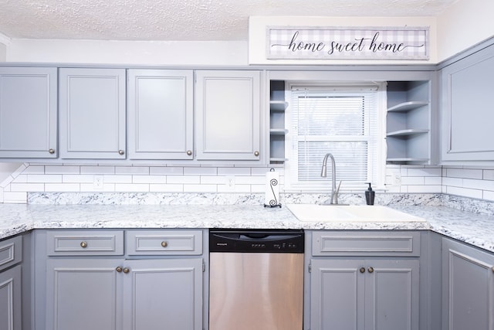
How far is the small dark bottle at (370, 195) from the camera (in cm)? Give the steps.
Endpoints: (370, 182), (369, 205)
True size ≈ 18.8 cm
Apparent size = √((370 - 369)² + (205 - 182)²) = 23 px
Focal length ≈ 250 px
Depth = focal length · true size / apparent size = 250 · 18.8 / 23 = 204.3 cm
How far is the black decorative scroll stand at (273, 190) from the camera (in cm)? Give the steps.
Endpoints: (272, 168), (272, 207)
True size ≈ 31.6 cm
Apparent size = 207 - 168 = 39 px
Depth = focal length · true size / apparent size = 250 · 31.6 / 39 = 202.6 cm
